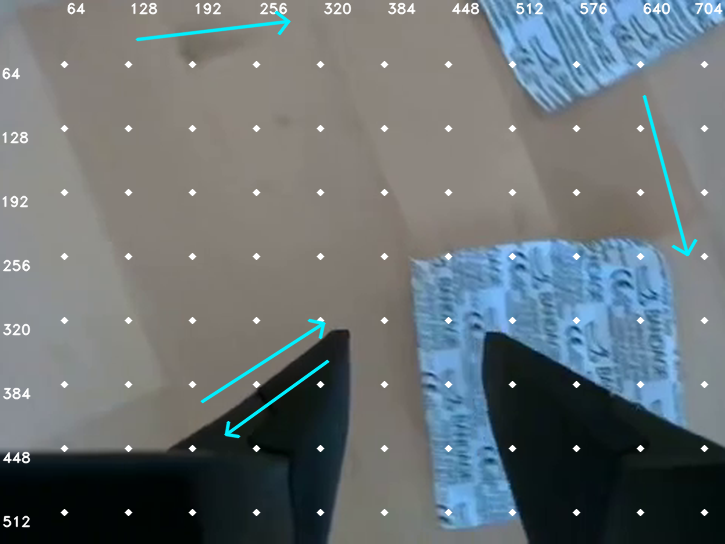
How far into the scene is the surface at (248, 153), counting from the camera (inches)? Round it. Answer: 7in, roughly.
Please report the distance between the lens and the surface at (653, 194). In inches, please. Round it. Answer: 6in, roughly.
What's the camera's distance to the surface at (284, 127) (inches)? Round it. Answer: Close to 6in.
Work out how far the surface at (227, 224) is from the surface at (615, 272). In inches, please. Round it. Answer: The distance is about 5in.
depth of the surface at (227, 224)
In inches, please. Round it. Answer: The camera is 7in from the surface at (227, 224).
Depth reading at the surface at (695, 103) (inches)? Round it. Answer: The depth is 6in.
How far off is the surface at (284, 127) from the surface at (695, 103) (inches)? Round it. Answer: The distance is about 5in.
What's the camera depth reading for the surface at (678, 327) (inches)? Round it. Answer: I'd say 6in.
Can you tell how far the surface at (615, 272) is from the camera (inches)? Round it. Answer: Depth: 6in.
